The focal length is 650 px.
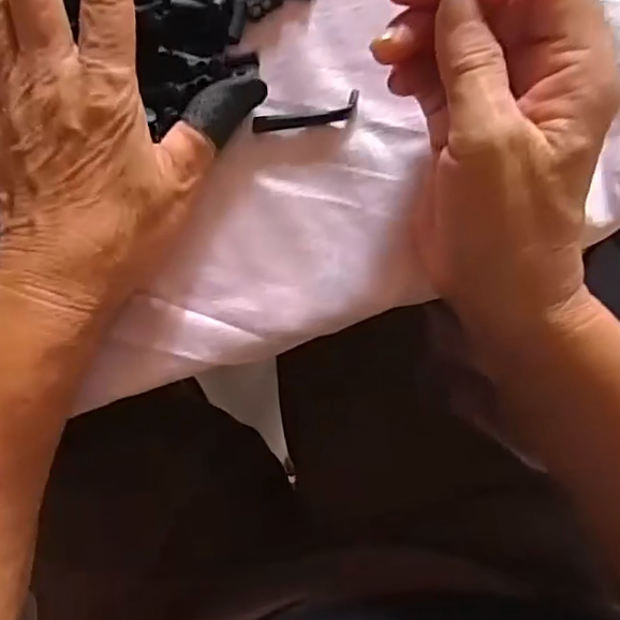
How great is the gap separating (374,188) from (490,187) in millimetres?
80

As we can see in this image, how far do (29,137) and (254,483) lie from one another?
29.1 centimetres

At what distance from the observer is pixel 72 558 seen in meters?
0.409

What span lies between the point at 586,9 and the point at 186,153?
16.0 centimetres

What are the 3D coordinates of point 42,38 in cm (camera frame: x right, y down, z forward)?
(-10.9, -10.8, 26.6)

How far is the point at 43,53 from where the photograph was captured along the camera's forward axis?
26.5cm

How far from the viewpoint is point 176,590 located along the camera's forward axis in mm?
425

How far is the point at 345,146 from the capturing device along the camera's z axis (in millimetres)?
306

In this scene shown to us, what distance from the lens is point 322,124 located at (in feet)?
1.007

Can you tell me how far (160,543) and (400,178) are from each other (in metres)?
0.296

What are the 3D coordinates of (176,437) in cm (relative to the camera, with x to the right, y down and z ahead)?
(-9.9, 9.4, 46.3)

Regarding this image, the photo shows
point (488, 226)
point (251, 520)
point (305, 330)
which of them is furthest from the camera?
point (251, 520)

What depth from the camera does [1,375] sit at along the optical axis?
0.250 metres

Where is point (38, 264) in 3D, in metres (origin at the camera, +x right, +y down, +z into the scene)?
(-0.112, -0.018, 0.261)

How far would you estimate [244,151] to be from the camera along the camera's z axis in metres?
0.307

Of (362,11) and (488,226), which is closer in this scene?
(488,226)

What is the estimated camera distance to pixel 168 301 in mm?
310

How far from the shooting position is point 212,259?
12.14 inches

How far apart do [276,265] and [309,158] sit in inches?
2.03

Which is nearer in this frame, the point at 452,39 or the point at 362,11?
the point at 452,39

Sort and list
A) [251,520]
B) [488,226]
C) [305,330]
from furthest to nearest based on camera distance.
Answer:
1. [251,520]
2. [305,330]
3. [488,226]

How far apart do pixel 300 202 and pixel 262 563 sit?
0.270 meters

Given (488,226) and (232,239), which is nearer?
(488,226)
